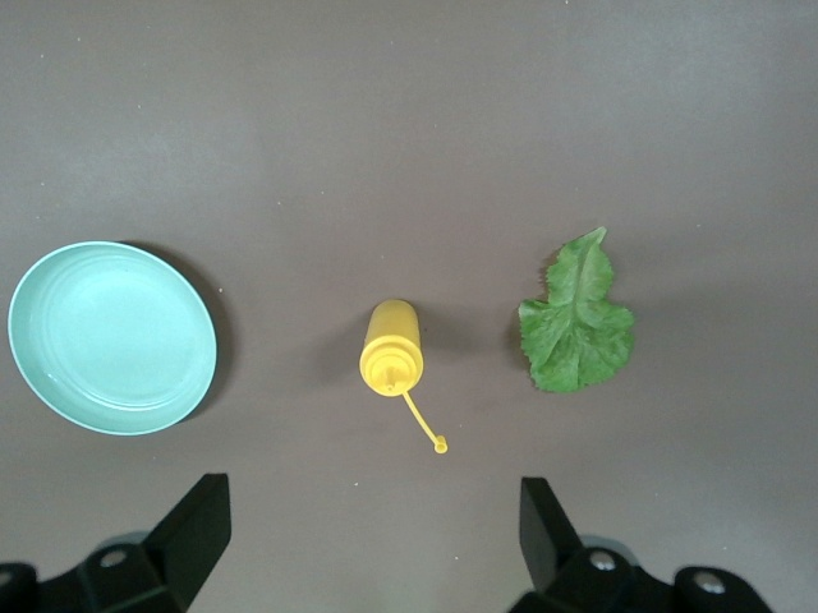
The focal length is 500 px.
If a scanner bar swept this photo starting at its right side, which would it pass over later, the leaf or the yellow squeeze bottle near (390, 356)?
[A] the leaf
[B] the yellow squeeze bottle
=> B
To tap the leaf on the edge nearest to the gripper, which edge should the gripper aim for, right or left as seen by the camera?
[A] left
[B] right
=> A
